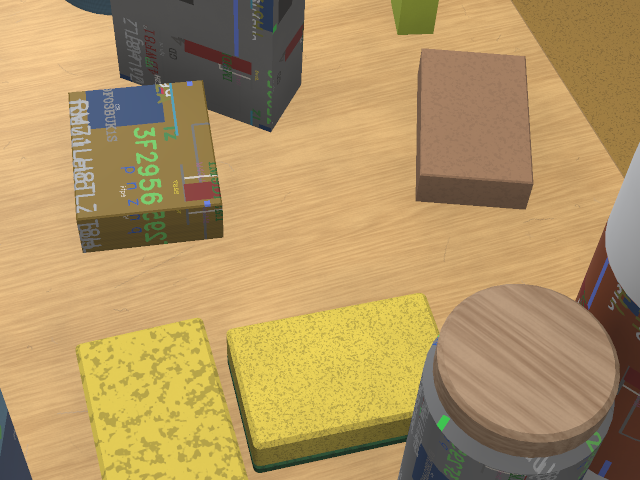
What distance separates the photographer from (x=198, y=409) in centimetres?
50.0

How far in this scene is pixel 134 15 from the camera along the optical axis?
23.95 inches

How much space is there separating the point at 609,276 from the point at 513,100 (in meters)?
0.235

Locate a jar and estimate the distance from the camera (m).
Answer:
(513,390), 0.384 m

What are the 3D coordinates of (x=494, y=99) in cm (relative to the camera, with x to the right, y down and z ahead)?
(9.3, -7.5, 62.6)

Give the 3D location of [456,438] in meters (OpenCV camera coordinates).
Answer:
(0.046, 0.067, 0.393)

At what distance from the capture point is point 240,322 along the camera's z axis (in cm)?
56.2

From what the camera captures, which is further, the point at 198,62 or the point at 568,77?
the point at 568,77

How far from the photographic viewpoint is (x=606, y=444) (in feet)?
1.510

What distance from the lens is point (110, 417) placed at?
1.626ft

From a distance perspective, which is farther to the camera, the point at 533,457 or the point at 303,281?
the point at 303,281

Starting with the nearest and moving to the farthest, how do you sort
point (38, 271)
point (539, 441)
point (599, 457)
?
1. point (539, 441)
2. point (599, 457)
3. point (38, 271)

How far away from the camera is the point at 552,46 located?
1.597m

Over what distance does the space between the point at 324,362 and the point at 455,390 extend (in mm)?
144

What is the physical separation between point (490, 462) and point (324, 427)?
12.5 centimetres

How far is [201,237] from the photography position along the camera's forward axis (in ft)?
1.927

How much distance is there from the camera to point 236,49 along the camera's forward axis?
595 millimetres

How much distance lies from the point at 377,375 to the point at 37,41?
11.65 inches
